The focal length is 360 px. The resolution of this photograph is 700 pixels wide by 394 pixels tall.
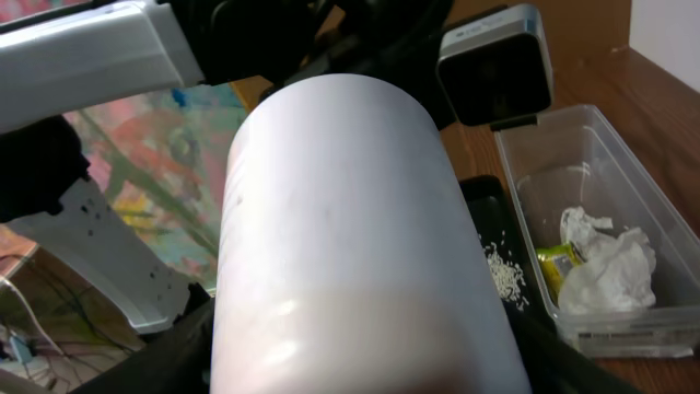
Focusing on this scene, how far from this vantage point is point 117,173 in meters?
1.048

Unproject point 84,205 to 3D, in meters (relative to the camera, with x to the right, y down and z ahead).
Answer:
(-0.254, 0.010, 0.341)

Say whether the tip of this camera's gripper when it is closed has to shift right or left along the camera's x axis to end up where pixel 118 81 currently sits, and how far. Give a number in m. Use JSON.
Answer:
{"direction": "left", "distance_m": 0.144}

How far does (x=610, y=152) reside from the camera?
17.57 inches

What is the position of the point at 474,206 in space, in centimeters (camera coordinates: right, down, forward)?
(20.3, 1.7, 56.5)

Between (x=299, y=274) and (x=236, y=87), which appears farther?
(x=236, y=87)

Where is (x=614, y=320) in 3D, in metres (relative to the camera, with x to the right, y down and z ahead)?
(0.228, 0.106, 0.299)

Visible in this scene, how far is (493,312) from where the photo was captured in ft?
0.238

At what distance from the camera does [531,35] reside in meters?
0.137

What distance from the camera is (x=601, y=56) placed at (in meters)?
0.713

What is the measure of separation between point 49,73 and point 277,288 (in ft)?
0.815

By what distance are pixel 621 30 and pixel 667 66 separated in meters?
0.138

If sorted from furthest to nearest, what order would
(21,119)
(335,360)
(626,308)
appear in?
1. (626,308)
2. (21,119)
3. (335,360)

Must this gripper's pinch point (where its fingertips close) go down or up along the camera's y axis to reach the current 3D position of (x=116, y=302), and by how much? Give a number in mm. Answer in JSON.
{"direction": "down", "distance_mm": 81}

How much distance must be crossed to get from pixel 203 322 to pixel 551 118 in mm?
549

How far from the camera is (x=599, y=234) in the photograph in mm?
415

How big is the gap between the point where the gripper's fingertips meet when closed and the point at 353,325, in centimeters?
3.8

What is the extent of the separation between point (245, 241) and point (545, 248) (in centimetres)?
45.2

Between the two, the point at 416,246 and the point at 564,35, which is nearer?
the point at 416,246

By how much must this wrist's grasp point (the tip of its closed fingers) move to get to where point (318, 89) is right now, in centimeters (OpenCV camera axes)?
(-0.8, -6.5, 0.5)

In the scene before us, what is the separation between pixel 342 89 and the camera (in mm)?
100

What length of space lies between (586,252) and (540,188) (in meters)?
0.157

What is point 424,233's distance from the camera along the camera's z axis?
0.074m

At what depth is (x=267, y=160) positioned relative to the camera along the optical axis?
8.9 cm

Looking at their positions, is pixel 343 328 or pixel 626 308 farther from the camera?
pixel 626 308

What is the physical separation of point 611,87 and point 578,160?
0.220m

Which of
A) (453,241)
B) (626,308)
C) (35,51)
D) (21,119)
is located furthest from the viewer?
(626,308)
